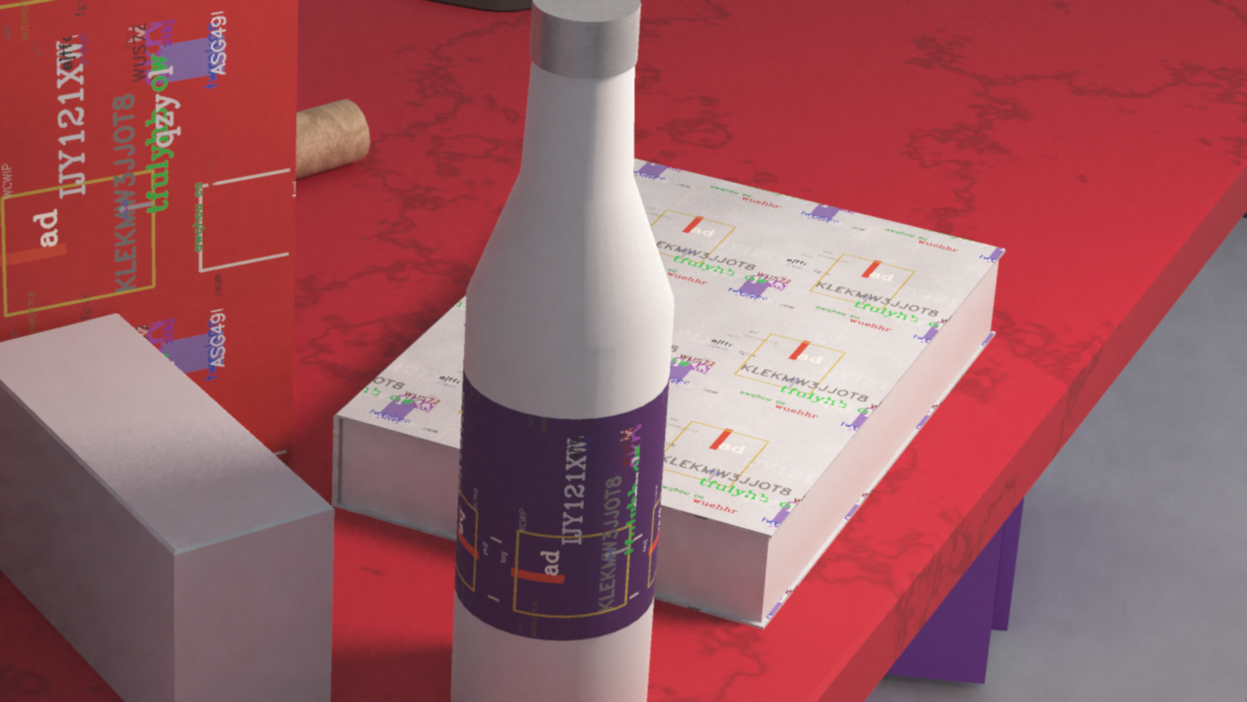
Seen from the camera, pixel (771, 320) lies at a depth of 1.3 meters.
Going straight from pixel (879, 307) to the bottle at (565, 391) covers 0.3 meters.
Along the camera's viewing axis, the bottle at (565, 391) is 1.0 meters out.
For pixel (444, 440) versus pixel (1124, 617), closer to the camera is pixel (444, 440).
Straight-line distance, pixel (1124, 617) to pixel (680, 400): 1.4 meters.
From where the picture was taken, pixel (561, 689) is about 1.1 meters away.
